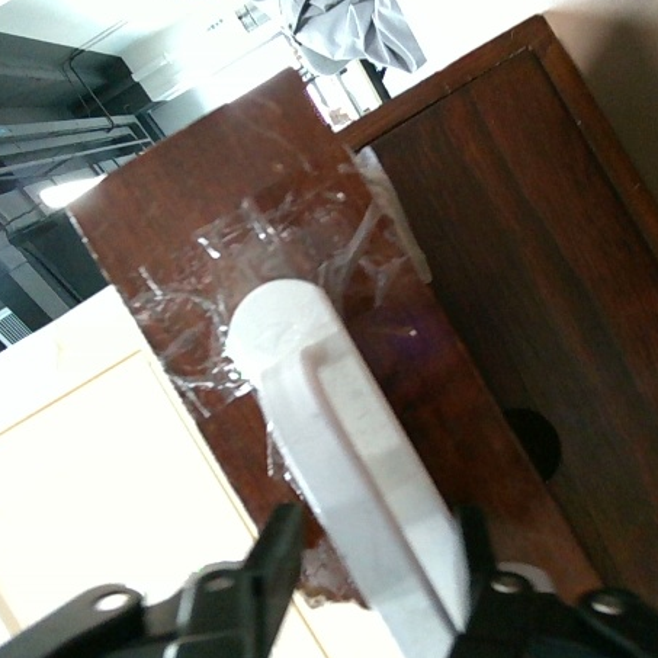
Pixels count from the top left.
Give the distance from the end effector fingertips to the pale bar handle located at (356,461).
around 1.2 in
